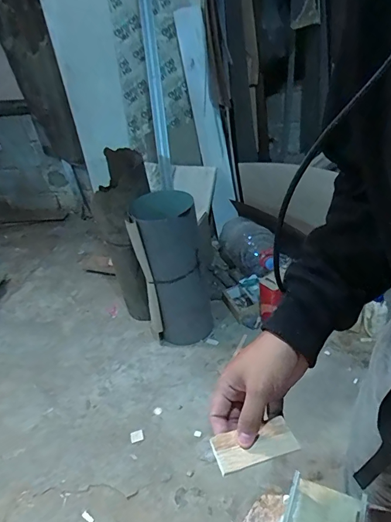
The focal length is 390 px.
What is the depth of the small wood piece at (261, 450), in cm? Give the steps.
Edges: (214, 458), (291, 431)
Actual size ~ 8.1 cm
Apparent size = sqrt((291 - 214)**2 + (458 - 431)**2) = 82 px
Depth = focal length * actual size / apparent size = 390 * 8.1 / 82 = 38.5 cm
